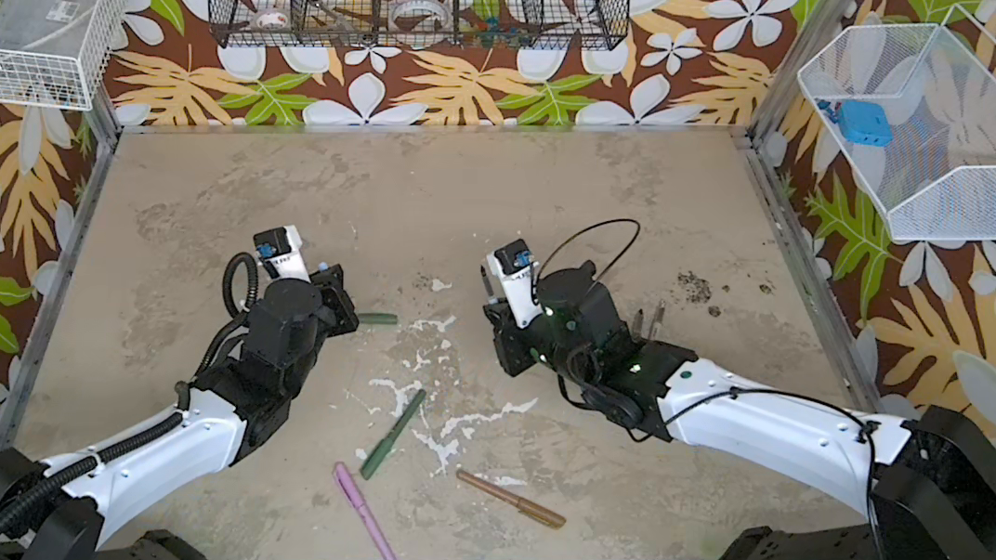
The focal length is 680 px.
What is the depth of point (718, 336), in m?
0.974
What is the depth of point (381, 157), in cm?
118.8
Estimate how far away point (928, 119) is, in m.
0.857
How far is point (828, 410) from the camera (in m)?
0.510
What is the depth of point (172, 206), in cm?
111.7
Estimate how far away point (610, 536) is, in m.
0.808
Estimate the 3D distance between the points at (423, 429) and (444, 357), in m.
0.106
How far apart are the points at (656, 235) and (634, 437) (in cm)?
54.9
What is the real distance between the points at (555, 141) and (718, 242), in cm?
31.5
